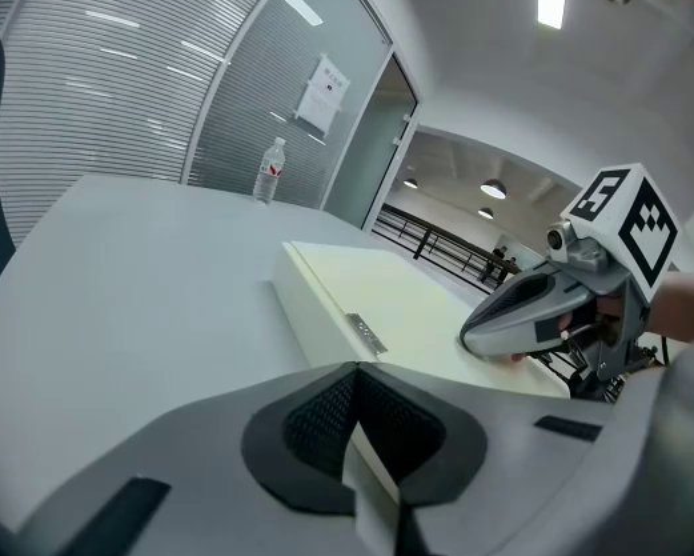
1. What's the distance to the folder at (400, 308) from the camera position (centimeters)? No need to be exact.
Close to 19 centimeters.
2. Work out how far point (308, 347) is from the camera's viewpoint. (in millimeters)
Close to 169 millimeters.
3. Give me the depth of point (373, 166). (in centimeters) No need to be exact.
Close to 212 centimeters.
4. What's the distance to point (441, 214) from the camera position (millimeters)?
4090 millimeters or so.
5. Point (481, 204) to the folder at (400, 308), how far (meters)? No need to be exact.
They're about 4.64 meters apart.
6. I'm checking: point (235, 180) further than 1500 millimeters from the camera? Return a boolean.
false
